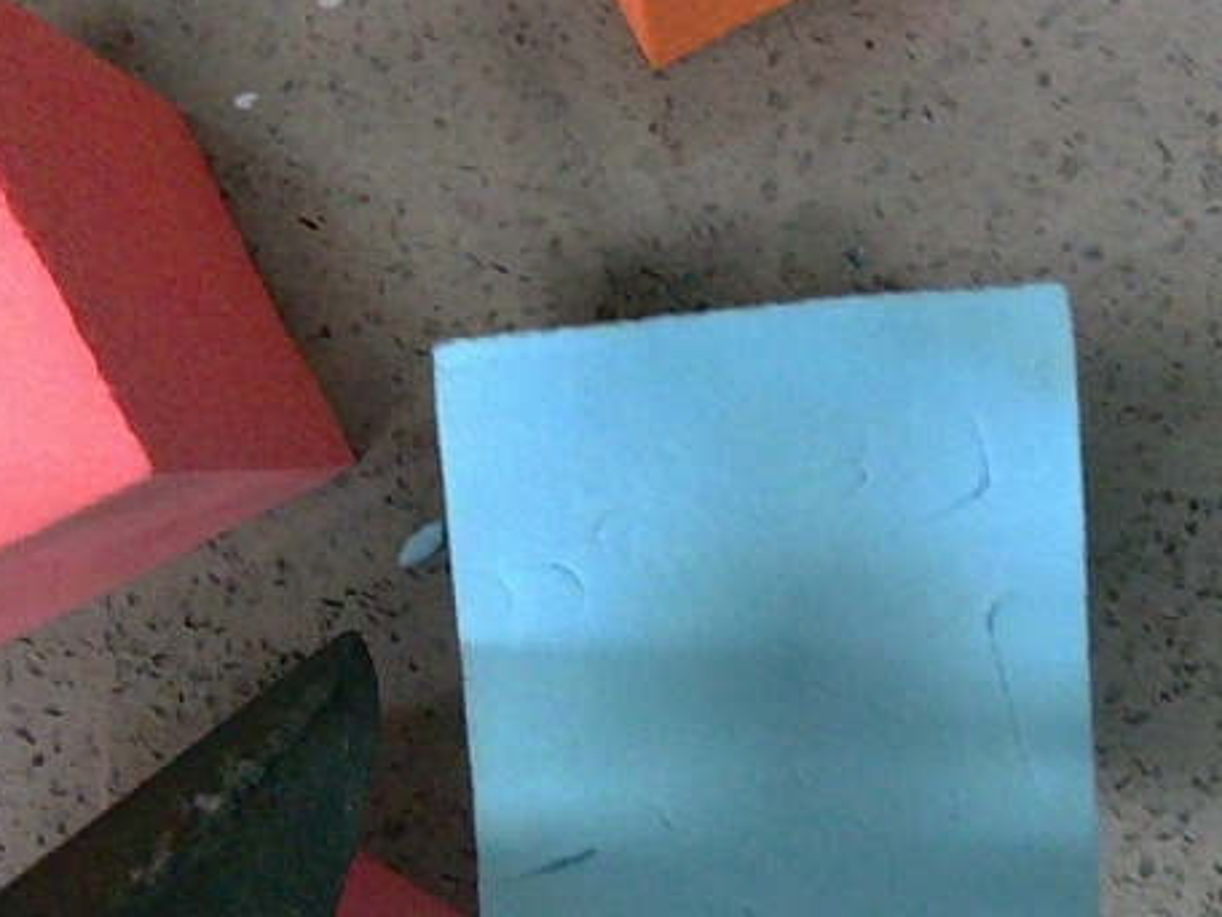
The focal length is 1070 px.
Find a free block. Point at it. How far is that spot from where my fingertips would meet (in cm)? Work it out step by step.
Where the fingertips would meet: pixel (804, 708), depth ≈ 10.2 cm
Free block: pixel (770, 580), depth ≈ 9.6 cm
Forward = object depth - fingertip depth = 9.6 - 10.2 = -0.6 cm
Right of the fingertips ≈ -0.4 cm
Down from the fingertips ≈ -1.3 cm
Straight-line distance = sqrt(forward^2 + right^2 + down^2) = sqrt((-0.6)^2 + (-0.4)^2 + (-1.3)^2) = 1.5 cm
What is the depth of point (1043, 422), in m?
0.096
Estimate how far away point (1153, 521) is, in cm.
15.7
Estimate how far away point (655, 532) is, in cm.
9.5
